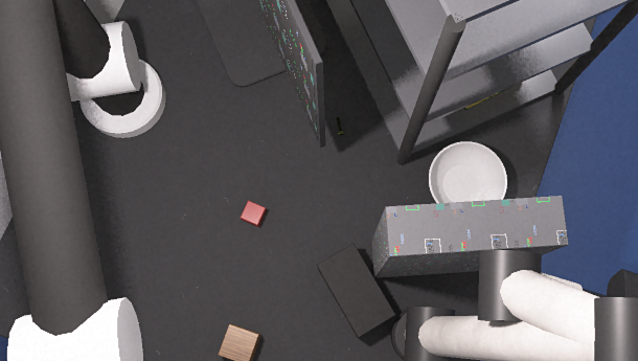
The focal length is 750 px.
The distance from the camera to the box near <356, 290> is 1071 mm.
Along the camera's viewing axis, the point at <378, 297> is 1069 mm out.
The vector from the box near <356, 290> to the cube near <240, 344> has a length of 181 mm.
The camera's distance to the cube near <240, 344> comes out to 1077 mm.
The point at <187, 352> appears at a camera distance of 1120 mm.
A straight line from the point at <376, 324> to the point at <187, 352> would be 282 mm long.
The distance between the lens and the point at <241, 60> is 1201 mm.
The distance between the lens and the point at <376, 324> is 1061 mm.
